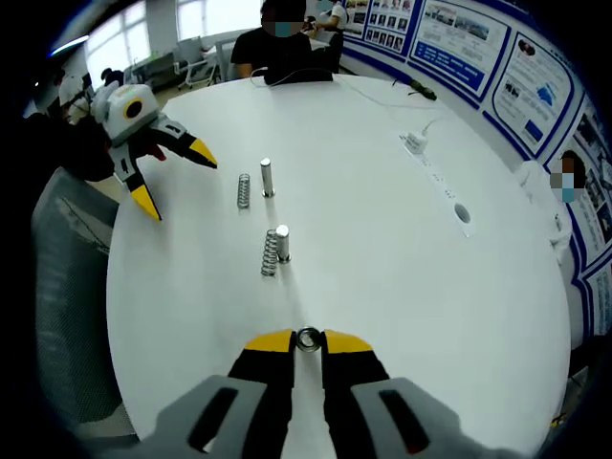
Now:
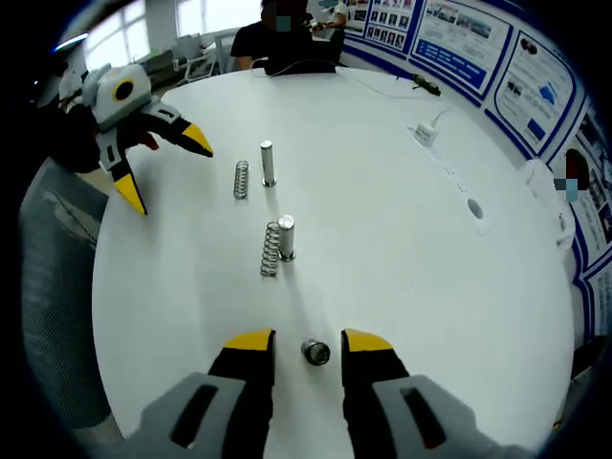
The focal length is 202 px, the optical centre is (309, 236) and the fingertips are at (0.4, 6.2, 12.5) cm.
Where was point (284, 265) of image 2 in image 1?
[281, 267]
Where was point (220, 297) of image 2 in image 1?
[227, 296]
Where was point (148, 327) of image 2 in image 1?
[162, 326]
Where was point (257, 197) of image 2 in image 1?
[258, 207]
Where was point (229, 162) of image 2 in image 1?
[232, 173]
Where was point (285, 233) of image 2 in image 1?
[281, 240]
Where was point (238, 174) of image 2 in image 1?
[241, 186]
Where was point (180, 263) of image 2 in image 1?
[190, 266]
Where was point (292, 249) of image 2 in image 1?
[287, 252]
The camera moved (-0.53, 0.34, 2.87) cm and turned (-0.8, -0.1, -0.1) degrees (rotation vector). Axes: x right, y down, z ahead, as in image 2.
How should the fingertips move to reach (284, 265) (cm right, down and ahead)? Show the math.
Same point in image 1: (281, 267)
Lens distortion: small
With the camera's turn undone = (281, 267) rotated by (0.8, 0.1, 0.1) degrees = (281, 264)
Parallax in x = 281 − 284 = -3 px, too small to triangulate
Depth by eye ≈ 18.6 cm
Right of the camera = (x − centre x) × depth / focal length = (284 − 309) × 18.6 / 202 = -2.3 cm
Down from the camera = (y − centre y) × depth / focal length = (265 − 236) × 18.6 / 202 = 2.7 cm
Offset = (right, down, depth) − fingertips = (-2.3, 2.7, 18.6) − (0.4, 6.2, 12.5) = (-2.7, -3.5, 6.1) cm
Between the fingers? no
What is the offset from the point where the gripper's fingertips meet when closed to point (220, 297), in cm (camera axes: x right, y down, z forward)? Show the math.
Same point in image 1: (227, 296)
Lens distortion: small
With the camera's turn undone = (227, 296) rotated by (0.8, 0.1, 0.1) degrees = (228, 293)
Parallax in x = 228 − 220 = 8 px, too small to triangulate
Depth by eye ≈ 16.5 cm
Right of the camera ≈ -8.1 cm
Down from the camera ≈ 5.6 cm
Offset = (right, down, depth) − fingertips = (-8.1, 5.6, 16.5) − (0.4, 6.2, 12.5) = (-8.5, -0.6, 4.0) cm
Between the fingers? no
